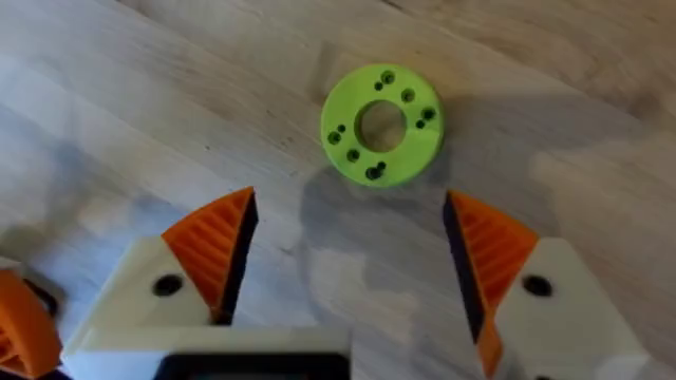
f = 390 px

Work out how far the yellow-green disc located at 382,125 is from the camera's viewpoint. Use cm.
29.4
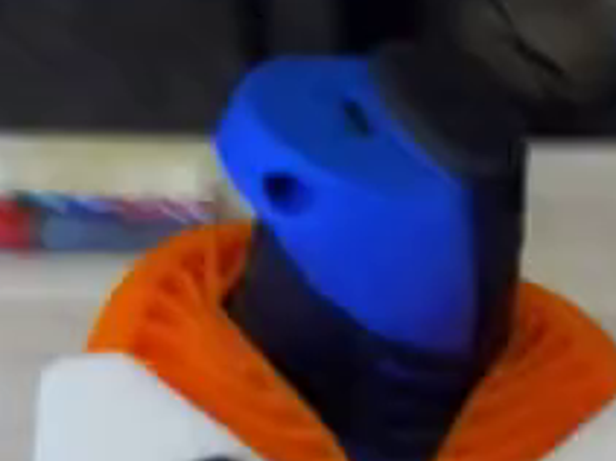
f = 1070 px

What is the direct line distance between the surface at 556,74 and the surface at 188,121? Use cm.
69.3
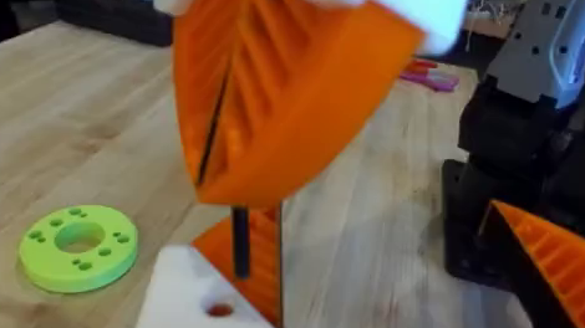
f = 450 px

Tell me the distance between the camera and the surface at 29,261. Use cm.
33.7
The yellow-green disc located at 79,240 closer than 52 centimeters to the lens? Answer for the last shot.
yes
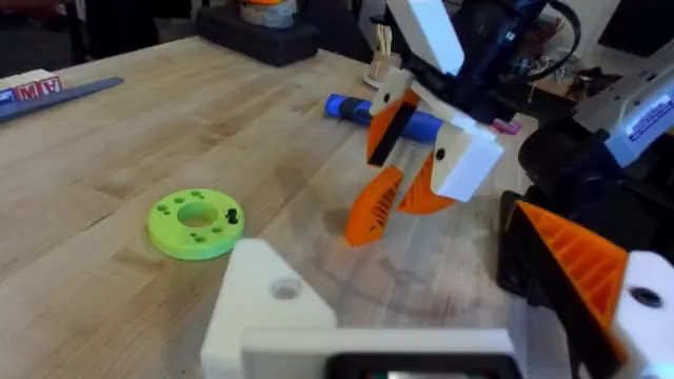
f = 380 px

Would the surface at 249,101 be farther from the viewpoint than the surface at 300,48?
no
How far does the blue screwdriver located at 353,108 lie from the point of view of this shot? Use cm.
64.4
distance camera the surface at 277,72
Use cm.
78.9
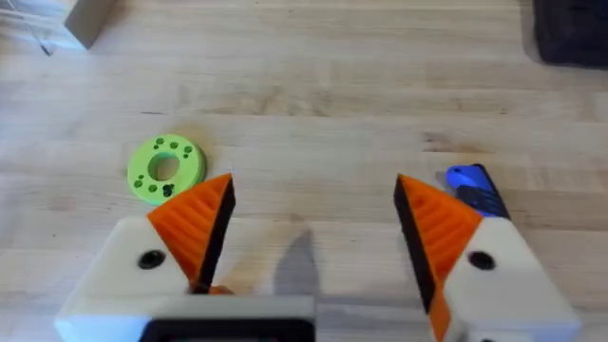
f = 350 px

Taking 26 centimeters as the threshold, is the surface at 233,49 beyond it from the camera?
yes
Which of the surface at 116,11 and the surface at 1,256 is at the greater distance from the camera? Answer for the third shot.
surface at 116,11
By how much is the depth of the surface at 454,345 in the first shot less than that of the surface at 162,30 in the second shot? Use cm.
187.8
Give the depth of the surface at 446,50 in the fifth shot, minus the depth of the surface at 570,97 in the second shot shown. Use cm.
-147.1
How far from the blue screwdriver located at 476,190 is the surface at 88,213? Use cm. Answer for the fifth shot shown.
45.1
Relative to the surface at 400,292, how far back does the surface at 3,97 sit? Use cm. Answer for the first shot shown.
5.8
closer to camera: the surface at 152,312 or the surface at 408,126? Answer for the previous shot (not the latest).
surface at 152,312
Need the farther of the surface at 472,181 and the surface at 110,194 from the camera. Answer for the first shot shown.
surface at 110,194
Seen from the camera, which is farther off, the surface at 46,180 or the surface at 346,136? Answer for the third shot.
surface at 46,180
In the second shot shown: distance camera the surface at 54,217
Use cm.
68.9
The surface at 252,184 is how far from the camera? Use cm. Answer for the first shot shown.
32.5
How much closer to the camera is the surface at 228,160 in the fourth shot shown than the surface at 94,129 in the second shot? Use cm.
152.0
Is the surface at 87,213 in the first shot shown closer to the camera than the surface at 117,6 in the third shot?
yes
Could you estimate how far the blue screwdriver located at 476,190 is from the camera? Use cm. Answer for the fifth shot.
37.9
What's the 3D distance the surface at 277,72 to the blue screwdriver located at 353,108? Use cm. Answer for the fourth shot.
23.4
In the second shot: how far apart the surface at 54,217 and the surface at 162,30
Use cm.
155.7
